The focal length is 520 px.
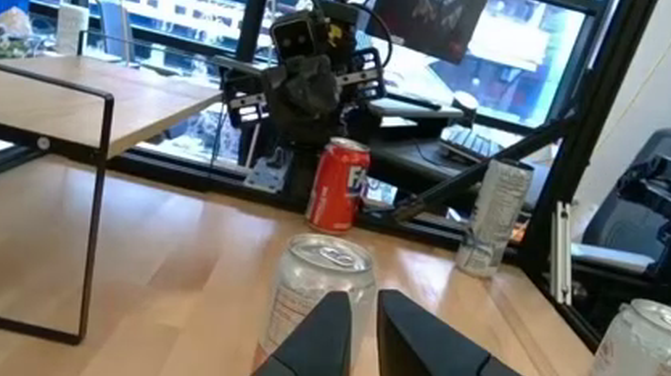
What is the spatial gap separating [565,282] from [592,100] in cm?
24.8

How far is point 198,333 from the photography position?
406 millimetres

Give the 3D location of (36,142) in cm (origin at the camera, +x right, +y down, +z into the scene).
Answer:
(-18.4, -2.8, 31.2)

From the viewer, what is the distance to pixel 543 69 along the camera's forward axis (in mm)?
3596

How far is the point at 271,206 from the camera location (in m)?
0.750

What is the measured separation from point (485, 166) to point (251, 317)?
42.9 centimetres

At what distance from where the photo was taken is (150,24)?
117.12 inches

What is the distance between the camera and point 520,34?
351.3cm

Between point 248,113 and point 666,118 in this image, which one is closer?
point 248,113

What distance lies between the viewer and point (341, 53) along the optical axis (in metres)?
0.637

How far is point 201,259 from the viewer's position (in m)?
0.534

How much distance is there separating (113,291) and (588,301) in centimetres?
69.4

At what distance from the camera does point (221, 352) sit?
1.281 ft

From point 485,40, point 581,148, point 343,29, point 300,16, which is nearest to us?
point 300,16

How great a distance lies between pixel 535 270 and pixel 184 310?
1.818ft

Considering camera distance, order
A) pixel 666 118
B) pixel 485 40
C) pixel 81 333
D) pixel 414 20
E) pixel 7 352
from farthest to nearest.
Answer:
pixel 485 40 > pixel 666 118 > pixel 414 20 > pixel 81 333 > pixel 7 352

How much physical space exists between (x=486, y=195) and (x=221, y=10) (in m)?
2.656

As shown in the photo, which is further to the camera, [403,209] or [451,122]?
[451,122]

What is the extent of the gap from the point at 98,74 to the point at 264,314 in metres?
0.324

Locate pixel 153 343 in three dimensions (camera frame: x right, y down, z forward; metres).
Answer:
(-0.137, 0.117, 0.379)

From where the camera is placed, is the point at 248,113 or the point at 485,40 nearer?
the point at 248,113

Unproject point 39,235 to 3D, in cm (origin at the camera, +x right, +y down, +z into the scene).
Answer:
(-28.8, 4.6, 48.9)

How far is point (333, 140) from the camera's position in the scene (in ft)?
2.296
